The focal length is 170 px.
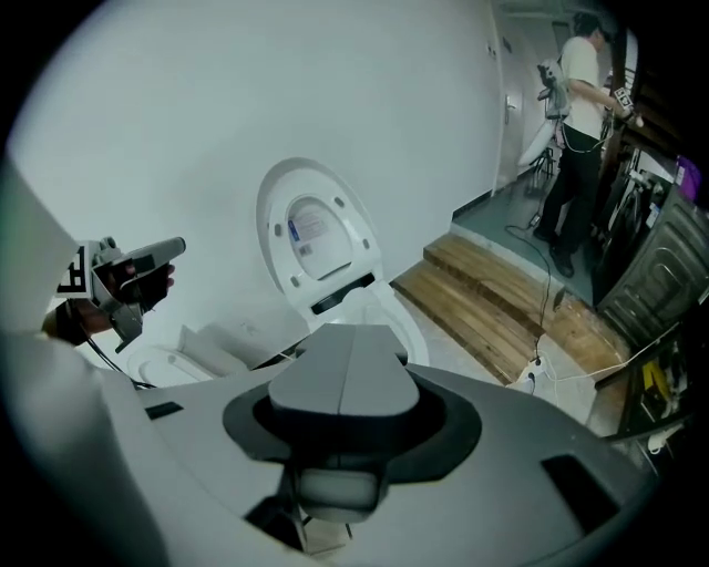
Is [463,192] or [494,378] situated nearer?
[494,378]

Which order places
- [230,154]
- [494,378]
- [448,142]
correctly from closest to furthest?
1. [230,154]
2. [494,378]
3. [448,142]

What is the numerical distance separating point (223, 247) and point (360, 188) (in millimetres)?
631

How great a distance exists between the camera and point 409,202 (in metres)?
0.913

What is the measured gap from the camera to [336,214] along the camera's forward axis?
57.1 centimetres

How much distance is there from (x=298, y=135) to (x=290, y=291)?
56.2 cm

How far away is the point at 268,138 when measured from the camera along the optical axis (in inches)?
16.84

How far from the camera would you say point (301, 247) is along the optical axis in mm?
615

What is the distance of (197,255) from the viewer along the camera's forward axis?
0.496m

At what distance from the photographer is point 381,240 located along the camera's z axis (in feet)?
3.160

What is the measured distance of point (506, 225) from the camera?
3.628 feet

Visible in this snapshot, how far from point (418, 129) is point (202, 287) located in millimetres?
1271

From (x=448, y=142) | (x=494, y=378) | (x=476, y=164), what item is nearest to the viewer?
(x=494, y=378)

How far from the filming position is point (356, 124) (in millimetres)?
536

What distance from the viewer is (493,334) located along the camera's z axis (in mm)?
783

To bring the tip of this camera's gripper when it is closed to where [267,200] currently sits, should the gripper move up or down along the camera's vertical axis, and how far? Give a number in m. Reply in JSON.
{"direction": "up", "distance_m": 0.313}

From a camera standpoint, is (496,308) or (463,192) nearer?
(496,308)

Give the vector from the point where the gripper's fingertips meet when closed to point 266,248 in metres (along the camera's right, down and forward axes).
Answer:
(-0.276, -0.155, 0.399)

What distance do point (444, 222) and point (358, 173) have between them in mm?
893

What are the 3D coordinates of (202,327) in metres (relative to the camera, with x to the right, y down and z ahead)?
(-0.734, 0.229, 0.634)

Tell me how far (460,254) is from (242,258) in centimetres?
135.7

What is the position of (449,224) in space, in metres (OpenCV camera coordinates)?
(0.803, -0.470, 1.265)

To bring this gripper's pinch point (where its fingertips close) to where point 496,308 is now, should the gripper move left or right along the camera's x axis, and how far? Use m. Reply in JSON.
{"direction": "right", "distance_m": 0.924}

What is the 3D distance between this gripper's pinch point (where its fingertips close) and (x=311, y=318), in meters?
0.596

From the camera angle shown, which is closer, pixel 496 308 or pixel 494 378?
pixel 494 378

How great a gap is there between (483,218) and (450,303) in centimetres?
91.2

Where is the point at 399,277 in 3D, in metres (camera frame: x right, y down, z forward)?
(0.345, -0.020, 1.243)
